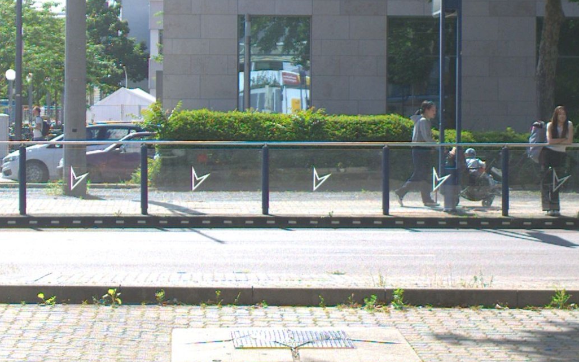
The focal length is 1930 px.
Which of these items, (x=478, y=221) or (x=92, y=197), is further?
(x=92, y=197)

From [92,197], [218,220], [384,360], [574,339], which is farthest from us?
[92,197]

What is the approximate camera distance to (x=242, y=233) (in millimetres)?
27315

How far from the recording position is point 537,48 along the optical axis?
65093mm

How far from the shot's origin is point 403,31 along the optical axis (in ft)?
213

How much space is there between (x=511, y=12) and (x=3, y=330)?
53.1m

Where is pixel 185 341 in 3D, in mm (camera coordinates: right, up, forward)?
(-696, -1072, 13034)

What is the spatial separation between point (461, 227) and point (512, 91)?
37.3 metres

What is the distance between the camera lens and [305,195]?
34626mm

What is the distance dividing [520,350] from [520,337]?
69cm

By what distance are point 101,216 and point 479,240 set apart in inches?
218

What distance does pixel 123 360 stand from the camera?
12.2 metres

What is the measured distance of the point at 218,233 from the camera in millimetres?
27229

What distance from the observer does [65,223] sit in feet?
92.0

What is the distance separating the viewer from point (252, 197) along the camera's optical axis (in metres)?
34.2

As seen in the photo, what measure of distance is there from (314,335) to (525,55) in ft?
173

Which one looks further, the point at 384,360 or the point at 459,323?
the point at 459,323

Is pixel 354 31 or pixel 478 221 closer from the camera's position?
pixel 478 221

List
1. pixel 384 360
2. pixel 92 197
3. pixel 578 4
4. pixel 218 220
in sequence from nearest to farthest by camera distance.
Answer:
pixel 384 360, pixel 218 220, pixel 92 197, pixel 578 4

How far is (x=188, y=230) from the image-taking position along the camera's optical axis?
1094 inches

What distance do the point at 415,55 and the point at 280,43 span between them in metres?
4.93

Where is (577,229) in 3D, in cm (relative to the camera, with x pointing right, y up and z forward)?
(420, -69, 2837)

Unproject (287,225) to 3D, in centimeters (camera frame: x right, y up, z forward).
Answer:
(-3, -64, 2818)
